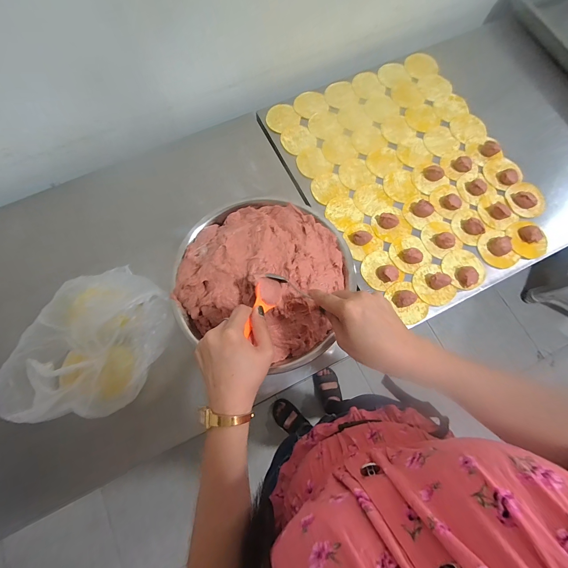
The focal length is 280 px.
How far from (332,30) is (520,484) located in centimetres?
85.3

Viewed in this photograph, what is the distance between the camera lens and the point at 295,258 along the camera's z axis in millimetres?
414

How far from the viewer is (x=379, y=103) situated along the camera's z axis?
68.6cm

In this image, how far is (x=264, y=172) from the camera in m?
0.656

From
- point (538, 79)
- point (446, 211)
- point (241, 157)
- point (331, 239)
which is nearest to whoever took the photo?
point (331, 239)

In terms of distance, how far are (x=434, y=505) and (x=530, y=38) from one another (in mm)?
1106

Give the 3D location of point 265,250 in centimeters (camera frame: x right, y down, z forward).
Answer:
(-2.7, -4.8, 41.5)

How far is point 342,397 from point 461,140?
0.963 metres

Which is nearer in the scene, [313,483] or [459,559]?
[459,559]

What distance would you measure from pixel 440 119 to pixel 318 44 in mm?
337

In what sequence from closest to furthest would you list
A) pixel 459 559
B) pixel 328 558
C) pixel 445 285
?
pixel 459 559 → pixel 328 558 → pixel 445 285

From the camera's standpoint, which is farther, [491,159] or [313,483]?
[491,159]

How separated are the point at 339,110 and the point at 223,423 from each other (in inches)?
28.13

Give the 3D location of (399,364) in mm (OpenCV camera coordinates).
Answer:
(113, 80, 279)

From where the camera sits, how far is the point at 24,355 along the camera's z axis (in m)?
0.398

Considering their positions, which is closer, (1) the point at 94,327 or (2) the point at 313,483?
(2) the point at 313,483

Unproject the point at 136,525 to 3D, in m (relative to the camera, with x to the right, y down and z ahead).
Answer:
(-0.581, 0.952, 1.116)

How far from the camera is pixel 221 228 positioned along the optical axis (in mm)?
454

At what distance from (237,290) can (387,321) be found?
206 mm

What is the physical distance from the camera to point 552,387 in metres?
1.277

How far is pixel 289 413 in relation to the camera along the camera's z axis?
121.9cm

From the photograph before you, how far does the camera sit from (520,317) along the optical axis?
1357 millimetres

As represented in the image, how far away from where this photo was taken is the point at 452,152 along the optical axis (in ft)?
2.150
